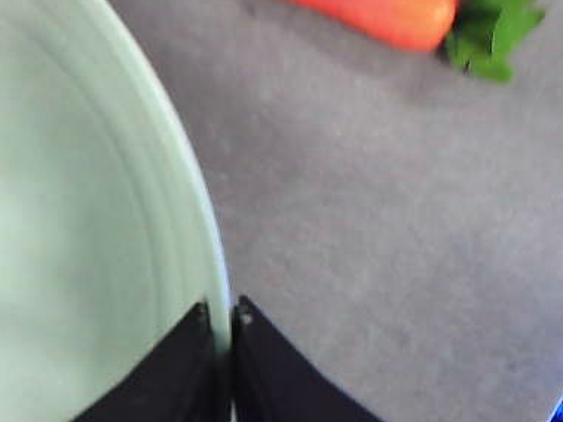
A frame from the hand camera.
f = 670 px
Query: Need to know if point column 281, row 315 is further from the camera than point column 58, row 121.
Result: yep
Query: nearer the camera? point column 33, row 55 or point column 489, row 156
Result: point column 33, row 55
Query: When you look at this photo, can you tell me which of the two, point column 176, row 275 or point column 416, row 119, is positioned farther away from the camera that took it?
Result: point column 416, row 119
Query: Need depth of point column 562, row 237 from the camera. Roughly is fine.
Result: 0.37 m
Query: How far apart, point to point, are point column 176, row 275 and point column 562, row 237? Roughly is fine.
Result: 0.28 m
